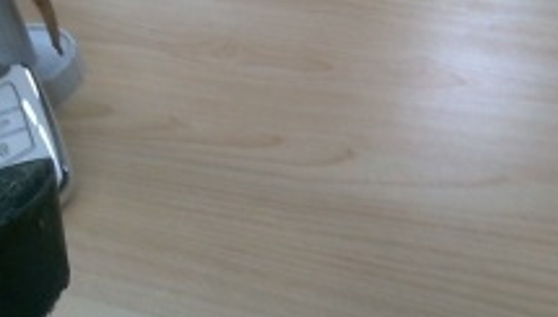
Question: Roughly how far is the point at <11, 97> from the point at <201, 268> in the actual scene (cm)? Answer in JSON.
Answer: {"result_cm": 10.7}

Question: For this image, is the camera closer to the point at <458, 157> or not, when compared with the point at <201, 268>? Answer in JSON.
Answer: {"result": false}

Question: In this picture, how far from the camera is the point at <107, 253> (cm)? Answer in JSON.
Answer: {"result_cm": 21.5}

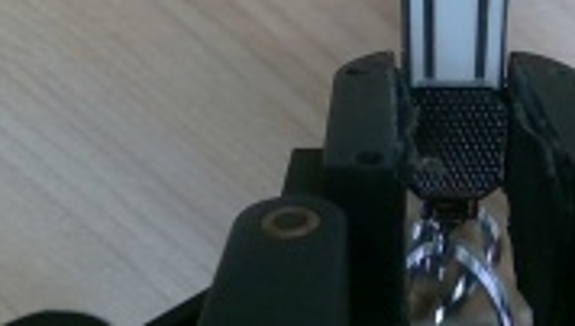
Question: Roughly how far is the point at <143, 188> from the point at <392, 246> in the actual scene (cm)? Answer in JSON.
Answer: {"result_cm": 6.9}

Question: For this image, is the camera closer to the point at <143, 188> or not, when compared with the point at <573, 295>? Answer in JSON.
Answer: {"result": false}

Question: In this picture, how far from the camera is the point at <392, 246> (cm)? Answer in JSON.
Answer: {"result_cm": 7.7}

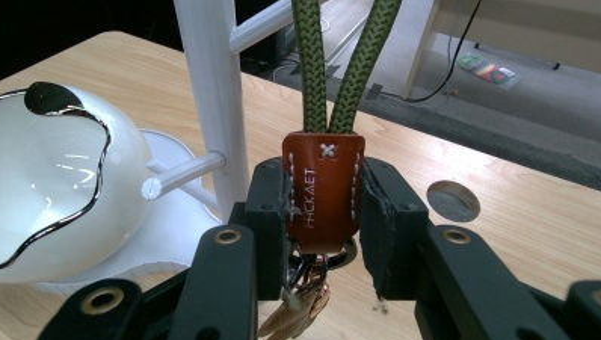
Question: Roughly how far is the point at <334, 58> from the point at <236, 162> in the actual scene (cm)? Answer in JSON.
Answer: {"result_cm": 161.3}

Question: For this image, is the camera closer to the point at <204, 67> or not, when compared with the point at <261, 238>? Answer in JSON.
Answer: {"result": false}

Question: In this picture, how far from the camera is the point at <334, 58> (cm)? Answer in JSON.
Answer: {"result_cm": 165.3}

